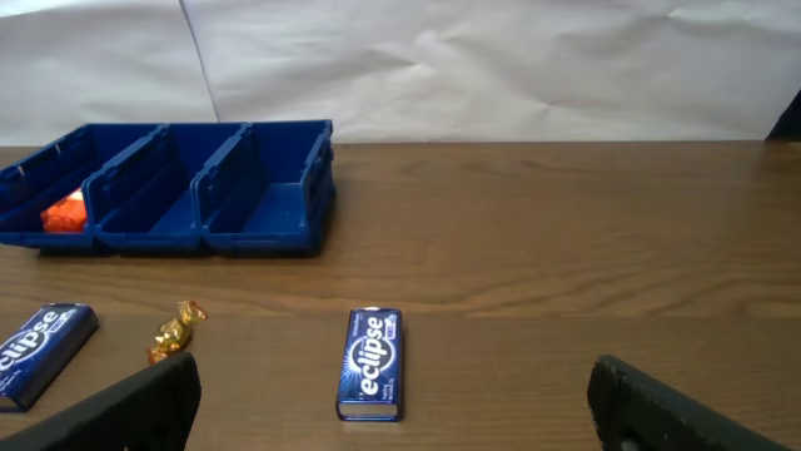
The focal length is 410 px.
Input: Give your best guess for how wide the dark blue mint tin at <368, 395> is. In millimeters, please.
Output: Somewhere near 37 millimeters.
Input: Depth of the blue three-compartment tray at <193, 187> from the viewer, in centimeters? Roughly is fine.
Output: It's about 36 centimeters away.
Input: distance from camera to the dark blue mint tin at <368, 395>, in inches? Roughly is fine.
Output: 10 inches from the camera.
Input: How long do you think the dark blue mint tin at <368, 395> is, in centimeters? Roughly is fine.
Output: 8 centimeters or so.
